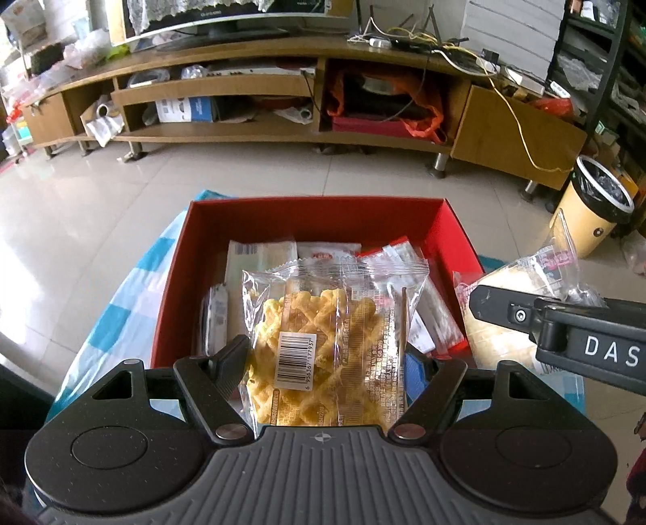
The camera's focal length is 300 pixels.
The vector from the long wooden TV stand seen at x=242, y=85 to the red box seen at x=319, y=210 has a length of 60.8 centimeters.
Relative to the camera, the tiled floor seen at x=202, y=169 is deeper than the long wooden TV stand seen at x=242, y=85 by 21.8 centimeters.
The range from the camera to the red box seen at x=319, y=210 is 31.2 centimeters.
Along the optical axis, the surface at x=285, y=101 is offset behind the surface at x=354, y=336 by 76.6 centimeters.
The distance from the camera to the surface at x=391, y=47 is 65.4 centimeters.
